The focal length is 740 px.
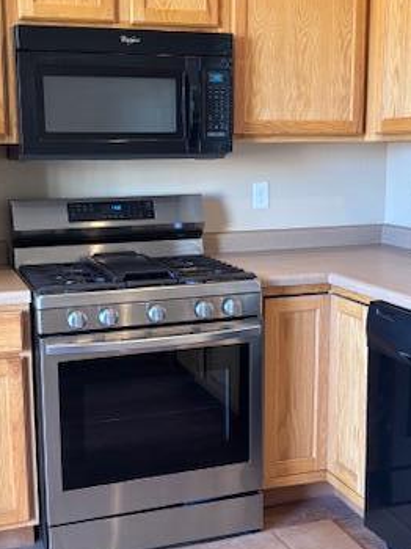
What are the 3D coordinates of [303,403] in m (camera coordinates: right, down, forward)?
(0.35, 0.47, 2.69)

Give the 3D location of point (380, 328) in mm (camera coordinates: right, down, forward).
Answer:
(542, 169, 2321)

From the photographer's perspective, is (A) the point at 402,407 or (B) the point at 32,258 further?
(B) the point at 32,258

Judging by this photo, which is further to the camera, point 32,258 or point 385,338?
point 32,258

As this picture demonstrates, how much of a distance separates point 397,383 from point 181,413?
706 millimetres

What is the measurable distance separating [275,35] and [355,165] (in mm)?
800

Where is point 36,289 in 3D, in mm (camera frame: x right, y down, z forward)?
(-523, 46, 2260)

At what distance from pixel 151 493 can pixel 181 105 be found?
1.33 m

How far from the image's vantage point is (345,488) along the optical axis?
8.69 feet

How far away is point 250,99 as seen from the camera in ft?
9.02

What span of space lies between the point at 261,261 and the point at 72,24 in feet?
3.65

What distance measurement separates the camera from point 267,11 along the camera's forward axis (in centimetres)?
272

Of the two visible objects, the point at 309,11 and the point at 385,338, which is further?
the point at 309,11

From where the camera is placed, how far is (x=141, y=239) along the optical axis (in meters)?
2.89

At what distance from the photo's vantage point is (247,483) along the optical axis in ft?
8.46

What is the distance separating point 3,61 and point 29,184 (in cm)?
53

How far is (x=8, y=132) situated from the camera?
2.46 m

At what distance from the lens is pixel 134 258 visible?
9.16 ft

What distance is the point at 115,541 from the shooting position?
7.96 feet

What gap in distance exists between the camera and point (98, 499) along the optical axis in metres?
2.39

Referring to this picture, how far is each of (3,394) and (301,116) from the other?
1.50m
